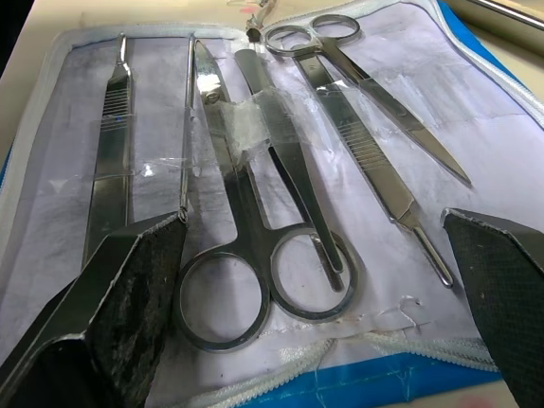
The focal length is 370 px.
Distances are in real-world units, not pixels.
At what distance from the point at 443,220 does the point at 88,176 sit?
0.344 ft

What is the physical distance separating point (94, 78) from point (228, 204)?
0.090m

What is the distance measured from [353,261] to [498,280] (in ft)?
0.110

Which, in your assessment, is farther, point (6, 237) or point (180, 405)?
point (6, 237)

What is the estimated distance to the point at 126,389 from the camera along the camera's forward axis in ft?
0.213

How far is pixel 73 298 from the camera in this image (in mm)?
61

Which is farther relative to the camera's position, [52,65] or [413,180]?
[52,65]

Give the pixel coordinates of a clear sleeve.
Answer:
(242, 122)

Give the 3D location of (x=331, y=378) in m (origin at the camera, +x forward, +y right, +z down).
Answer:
(0.080, 0.013, 0.038)

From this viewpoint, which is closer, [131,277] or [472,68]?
[131,277]

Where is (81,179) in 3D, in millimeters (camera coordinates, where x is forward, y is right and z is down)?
(115, -59, -8)

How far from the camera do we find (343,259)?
0.097 metres

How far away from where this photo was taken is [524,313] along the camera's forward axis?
2.62 inches

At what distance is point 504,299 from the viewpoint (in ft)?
0.239

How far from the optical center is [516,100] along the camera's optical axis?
131 millimetres

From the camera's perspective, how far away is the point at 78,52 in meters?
0.164

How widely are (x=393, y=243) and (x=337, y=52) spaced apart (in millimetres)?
97

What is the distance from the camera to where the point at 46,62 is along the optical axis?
15.7 centimetres
